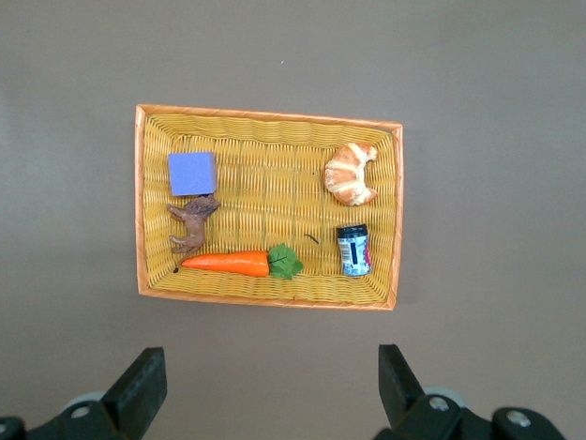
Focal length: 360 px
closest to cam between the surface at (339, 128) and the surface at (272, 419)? the surface at (339, 128)
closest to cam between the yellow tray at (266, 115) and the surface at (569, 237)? the yellow tray at (266, 115)
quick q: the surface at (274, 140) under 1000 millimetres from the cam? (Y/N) Y
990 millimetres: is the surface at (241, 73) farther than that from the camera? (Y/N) N
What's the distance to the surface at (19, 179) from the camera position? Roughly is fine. 583 millimetres
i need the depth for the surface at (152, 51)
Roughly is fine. 576 millimetres
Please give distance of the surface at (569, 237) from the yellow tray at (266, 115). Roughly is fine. 548 millimetres
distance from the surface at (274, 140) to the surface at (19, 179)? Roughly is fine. 416 millimetres
